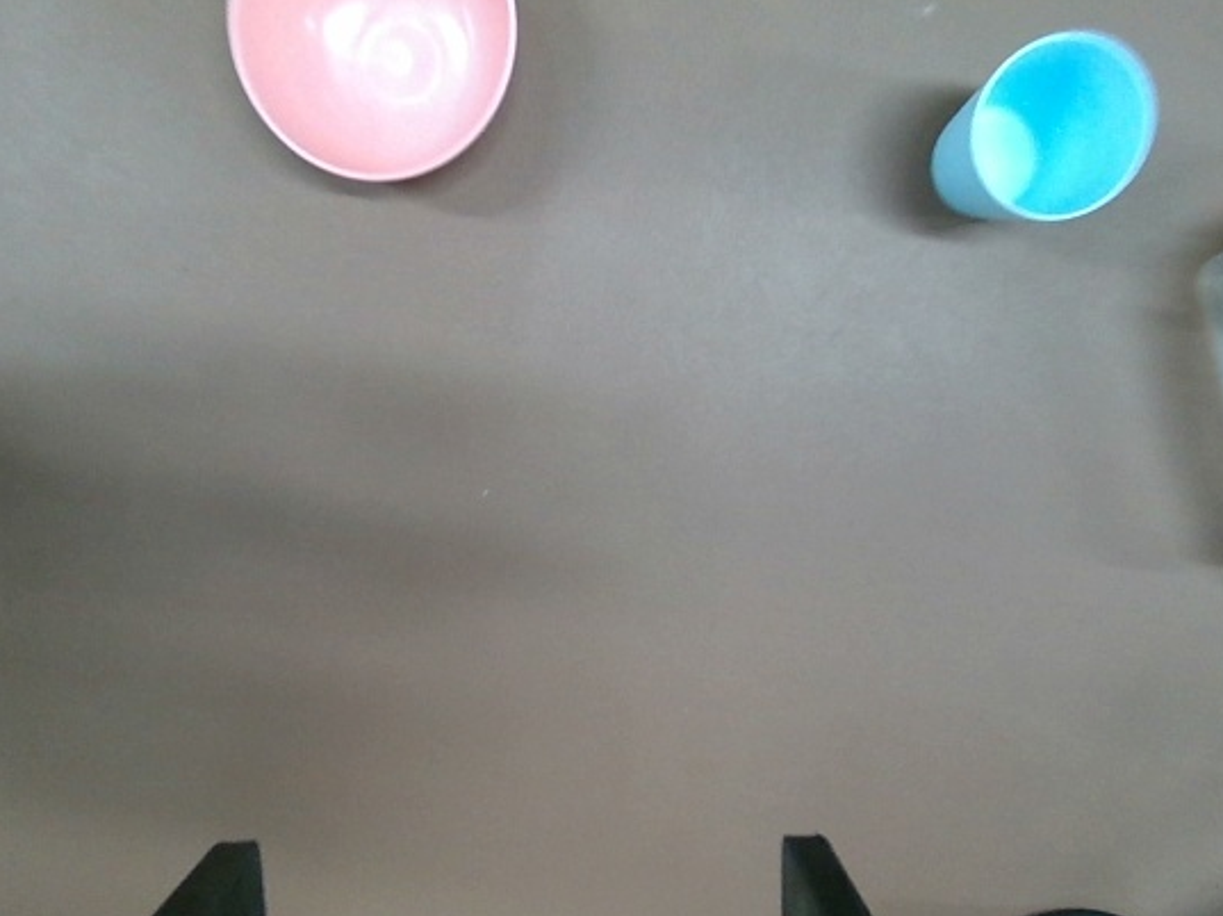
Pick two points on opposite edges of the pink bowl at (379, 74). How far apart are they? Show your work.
Physical size: about 12.9 cm
Edge pixels: (240, 79), (509, 79)
Size in pixels = 509 - 240 = 269 px
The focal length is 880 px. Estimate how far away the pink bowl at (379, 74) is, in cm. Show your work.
Depth = focal length * physical size / size in pixels = 880 * 12.9 / 269 = 42.2 cm
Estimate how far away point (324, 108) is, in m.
0.447
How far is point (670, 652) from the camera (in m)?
0.528
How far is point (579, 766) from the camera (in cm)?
54.9
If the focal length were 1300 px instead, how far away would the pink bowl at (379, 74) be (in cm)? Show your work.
Depth = focal length * physical size / size in pixels = 1300 * 12.9 / 269 = 62.3 cm
